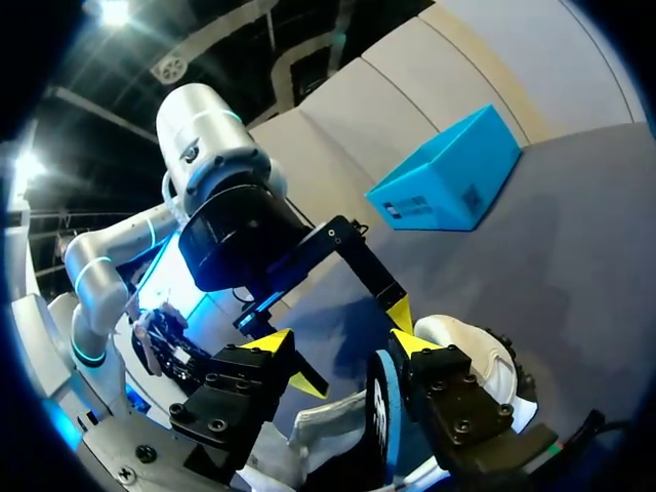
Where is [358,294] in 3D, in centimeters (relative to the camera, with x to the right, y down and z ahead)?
(3.7, 10.1, 50.5)

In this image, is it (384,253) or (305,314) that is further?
(305,314)

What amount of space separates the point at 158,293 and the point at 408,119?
9.563ft

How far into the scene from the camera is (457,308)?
0.24 m

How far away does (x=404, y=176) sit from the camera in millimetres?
391

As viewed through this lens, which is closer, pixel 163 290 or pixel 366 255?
pixel 366 255

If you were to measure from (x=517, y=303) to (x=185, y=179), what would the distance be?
0.34 metres

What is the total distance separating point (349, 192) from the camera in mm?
1750

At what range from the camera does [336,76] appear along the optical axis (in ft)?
5.00

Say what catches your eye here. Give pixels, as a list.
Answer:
- insole [381, 410]

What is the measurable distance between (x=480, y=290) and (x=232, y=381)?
0.27 metres

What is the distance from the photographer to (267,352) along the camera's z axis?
86mm

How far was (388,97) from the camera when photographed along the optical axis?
5.103 ft

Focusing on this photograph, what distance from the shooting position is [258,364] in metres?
0.07

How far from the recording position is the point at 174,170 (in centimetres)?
14.1

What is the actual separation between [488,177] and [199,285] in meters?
0.45

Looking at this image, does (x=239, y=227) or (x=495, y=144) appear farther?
(x=495, y=144)

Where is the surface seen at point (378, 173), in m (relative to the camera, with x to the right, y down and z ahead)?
(0.328, -0.708, 1.845)
